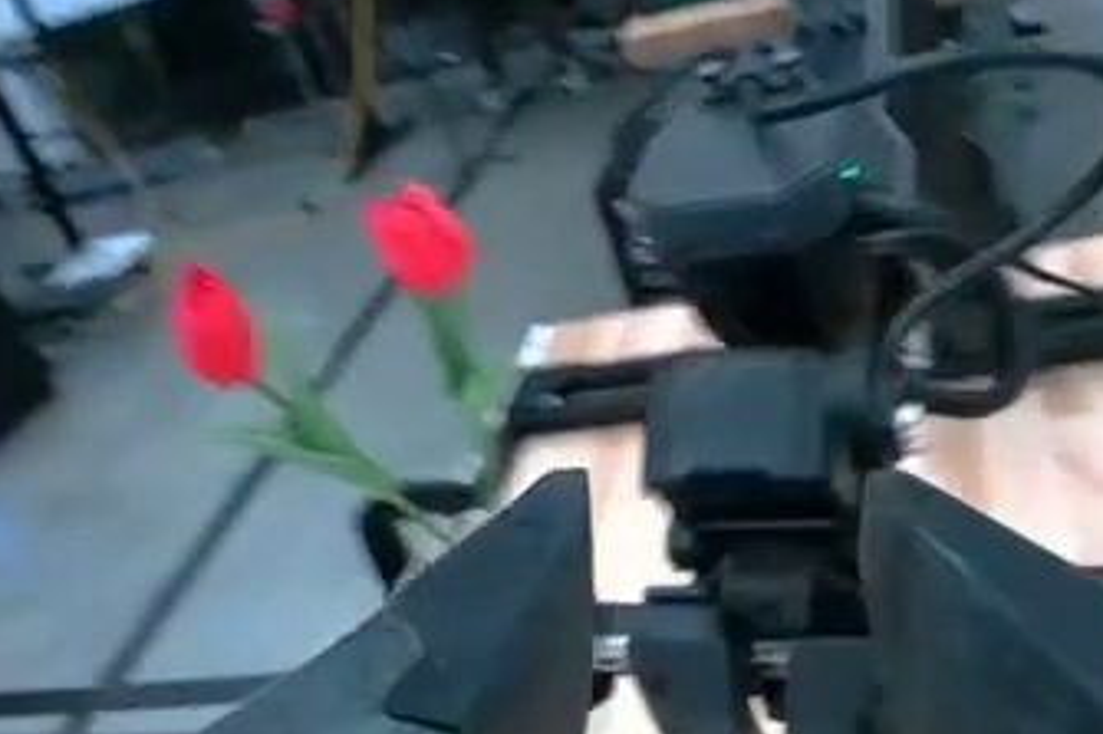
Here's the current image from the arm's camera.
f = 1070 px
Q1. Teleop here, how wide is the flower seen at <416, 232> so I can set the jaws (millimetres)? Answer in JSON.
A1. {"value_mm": 47}

